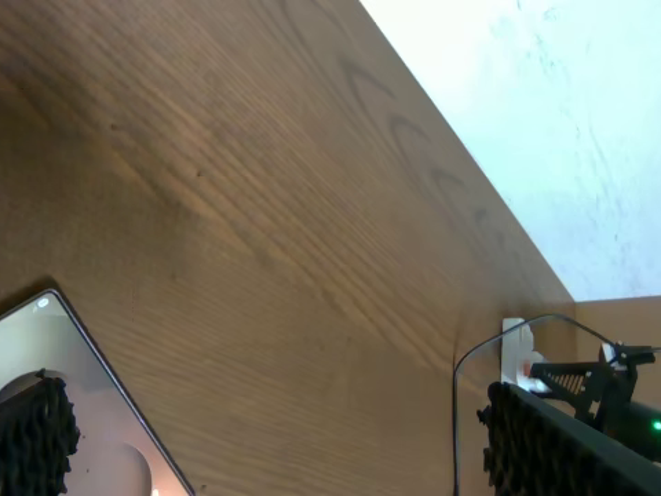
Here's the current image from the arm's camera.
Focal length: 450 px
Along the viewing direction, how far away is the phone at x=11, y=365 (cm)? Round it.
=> 20
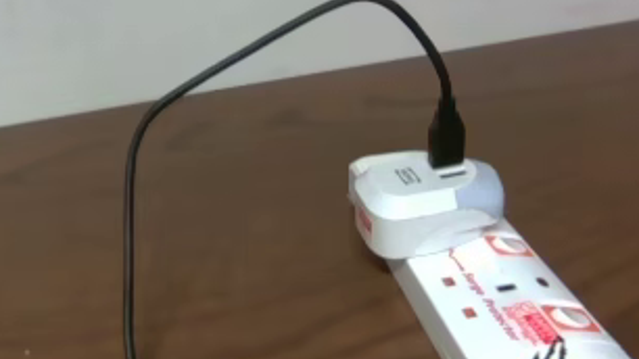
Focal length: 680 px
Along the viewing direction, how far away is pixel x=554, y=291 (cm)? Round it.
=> 34
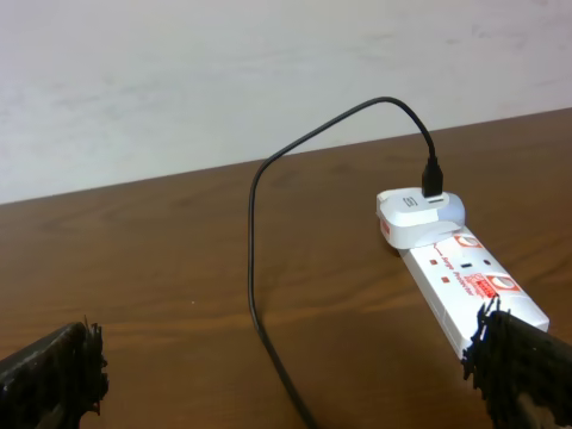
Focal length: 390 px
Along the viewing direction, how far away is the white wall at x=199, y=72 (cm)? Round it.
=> 55
